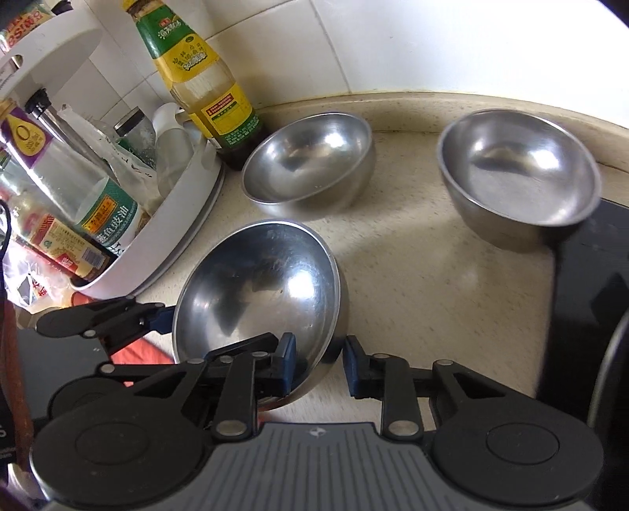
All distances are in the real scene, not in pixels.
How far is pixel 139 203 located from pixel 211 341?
0.200m

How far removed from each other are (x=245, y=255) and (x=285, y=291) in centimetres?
3.6

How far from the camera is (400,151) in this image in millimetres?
263

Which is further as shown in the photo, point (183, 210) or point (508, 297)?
point (183, 210)

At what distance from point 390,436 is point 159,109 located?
1.679 feet

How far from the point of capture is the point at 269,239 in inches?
6.94

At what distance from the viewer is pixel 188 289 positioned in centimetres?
17.2

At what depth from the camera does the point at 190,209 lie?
0.299 m

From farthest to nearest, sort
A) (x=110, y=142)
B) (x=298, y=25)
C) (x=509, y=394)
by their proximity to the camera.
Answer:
1. (x=110, y=142)
2. (x=298, y=25)
3. (x=509, y=394)

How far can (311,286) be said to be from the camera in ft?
0.551

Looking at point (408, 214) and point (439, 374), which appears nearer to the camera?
point (439, 374)

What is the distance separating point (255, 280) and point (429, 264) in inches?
4.68

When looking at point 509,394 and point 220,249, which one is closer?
point 509,394

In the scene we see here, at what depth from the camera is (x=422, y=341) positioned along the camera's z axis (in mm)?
171

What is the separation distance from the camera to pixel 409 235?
0.213 metres

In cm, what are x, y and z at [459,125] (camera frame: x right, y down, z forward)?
(10.2, -10.4, 17.2)

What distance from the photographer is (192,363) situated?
0.089 metres

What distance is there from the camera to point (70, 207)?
20.3 centimetres

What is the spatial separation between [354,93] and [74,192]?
0.302 m

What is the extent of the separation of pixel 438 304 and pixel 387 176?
131mm

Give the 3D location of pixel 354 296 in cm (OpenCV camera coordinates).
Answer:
(2.7, 1.8, 20.6)

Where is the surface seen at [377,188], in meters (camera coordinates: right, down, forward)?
(0.055, -0.074, 0.249)

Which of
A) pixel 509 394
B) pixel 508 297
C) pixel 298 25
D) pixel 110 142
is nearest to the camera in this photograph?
pixel 509 394
